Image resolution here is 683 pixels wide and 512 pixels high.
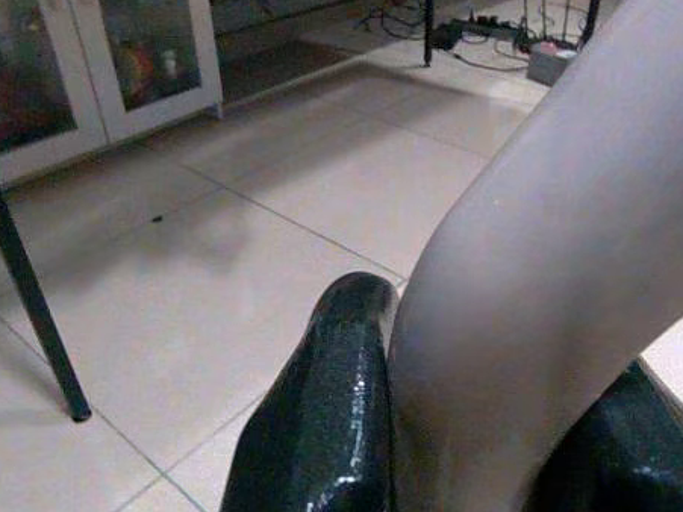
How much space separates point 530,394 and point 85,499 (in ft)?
2.798

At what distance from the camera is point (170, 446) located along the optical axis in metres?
0.835

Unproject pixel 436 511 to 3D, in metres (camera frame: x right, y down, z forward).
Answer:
(0.011, 0.029, 0.070)

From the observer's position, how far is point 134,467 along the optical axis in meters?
0.816

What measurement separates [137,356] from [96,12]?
2.389 feet

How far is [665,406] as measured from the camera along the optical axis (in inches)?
2.30

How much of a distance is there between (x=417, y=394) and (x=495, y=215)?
0.021 meters

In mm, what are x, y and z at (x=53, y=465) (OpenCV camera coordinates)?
(-369, 271, 826)

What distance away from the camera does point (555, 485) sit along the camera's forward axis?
0.207ft

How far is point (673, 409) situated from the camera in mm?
58

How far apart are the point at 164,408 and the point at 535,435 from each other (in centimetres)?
88.4

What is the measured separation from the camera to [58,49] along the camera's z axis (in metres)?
1.236

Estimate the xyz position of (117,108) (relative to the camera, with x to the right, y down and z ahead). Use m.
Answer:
(-0.485, -0.321, 1.364)

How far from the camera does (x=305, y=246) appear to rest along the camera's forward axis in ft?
3.774

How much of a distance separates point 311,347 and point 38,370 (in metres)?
0.992

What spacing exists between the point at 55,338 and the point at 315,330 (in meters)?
0.817

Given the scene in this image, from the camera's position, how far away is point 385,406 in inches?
2.40

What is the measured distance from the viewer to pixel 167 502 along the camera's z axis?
0.777 metres
